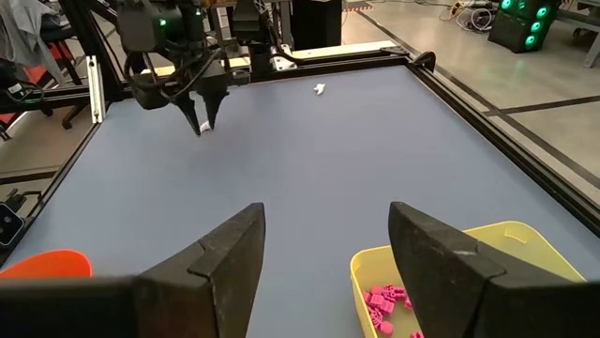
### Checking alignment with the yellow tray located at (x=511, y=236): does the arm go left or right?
right

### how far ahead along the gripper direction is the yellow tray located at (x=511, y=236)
roughly 168 millimeters

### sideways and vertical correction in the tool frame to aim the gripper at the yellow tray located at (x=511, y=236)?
205 millimeters right, 118 millimeters down

